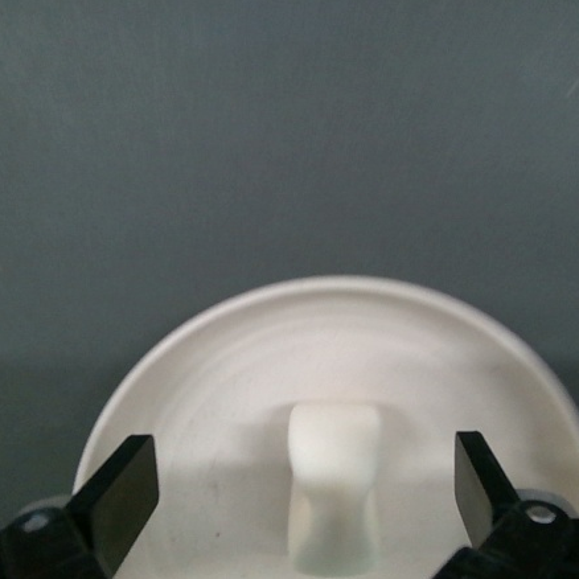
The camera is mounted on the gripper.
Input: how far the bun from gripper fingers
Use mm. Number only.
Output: 43
